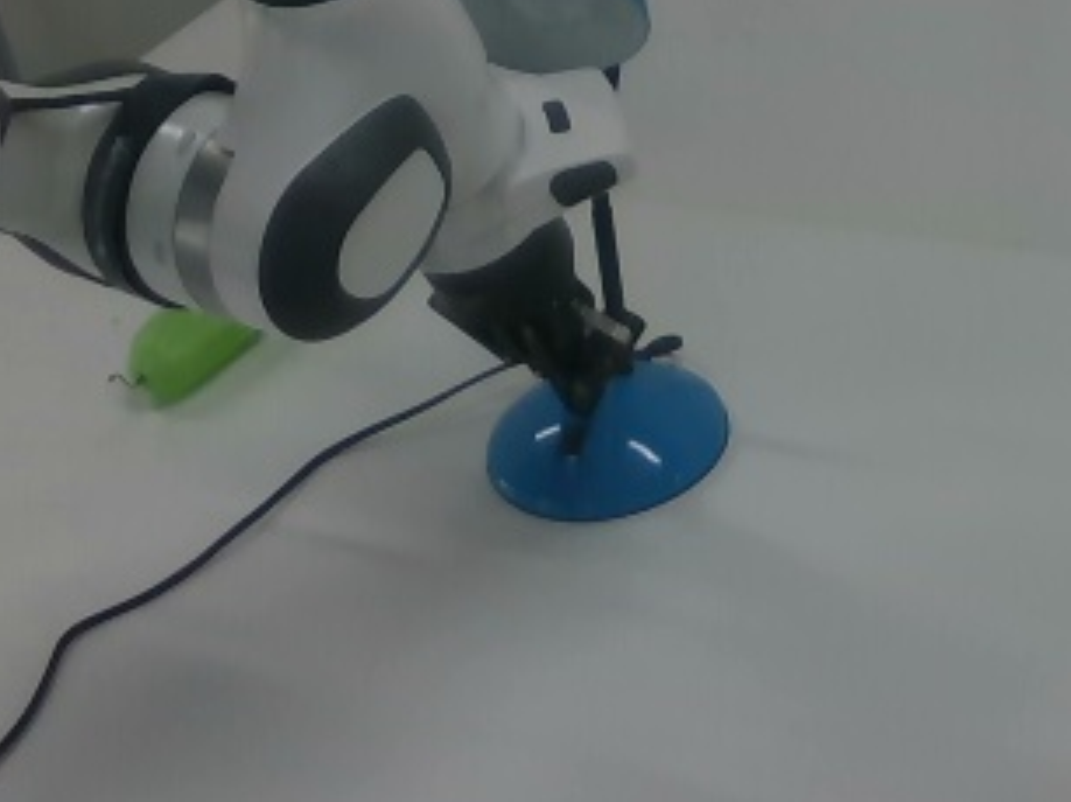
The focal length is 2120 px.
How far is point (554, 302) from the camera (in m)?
1.057
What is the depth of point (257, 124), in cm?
87.7
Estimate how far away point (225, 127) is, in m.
0.884
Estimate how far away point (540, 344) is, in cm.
108.7
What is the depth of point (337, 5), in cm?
87.4
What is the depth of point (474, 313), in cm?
104.7
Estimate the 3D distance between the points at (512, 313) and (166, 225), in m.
0.207
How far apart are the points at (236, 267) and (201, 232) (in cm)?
2.2
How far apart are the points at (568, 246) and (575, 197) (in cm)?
5.9
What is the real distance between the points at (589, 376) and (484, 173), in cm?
17.5
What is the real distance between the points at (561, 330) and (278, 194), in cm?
24.2
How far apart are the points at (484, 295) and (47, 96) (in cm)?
23.0
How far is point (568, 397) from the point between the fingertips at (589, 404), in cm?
2.5
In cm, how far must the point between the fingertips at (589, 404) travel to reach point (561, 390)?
3.0
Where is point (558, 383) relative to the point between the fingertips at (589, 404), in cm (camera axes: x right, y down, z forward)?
-1.4, -1.3, -3.0
